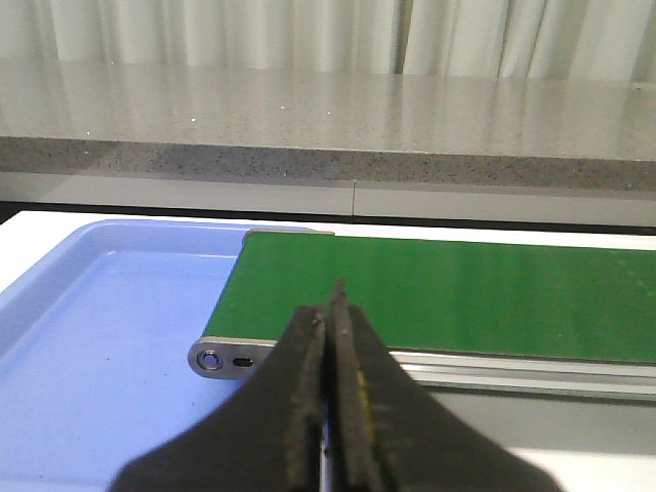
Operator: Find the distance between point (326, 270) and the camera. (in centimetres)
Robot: 38.7 centimetres.
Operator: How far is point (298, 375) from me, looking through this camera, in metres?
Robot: 0.084 metres.
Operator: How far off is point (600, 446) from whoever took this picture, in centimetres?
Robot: 32.7 centimetres.
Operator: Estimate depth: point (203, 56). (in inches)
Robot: 44.6 inches.
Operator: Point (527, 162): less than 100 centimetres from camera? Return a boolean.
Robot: True
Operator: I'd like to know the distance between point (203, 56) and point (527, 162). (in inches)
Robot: 31.9 inches.
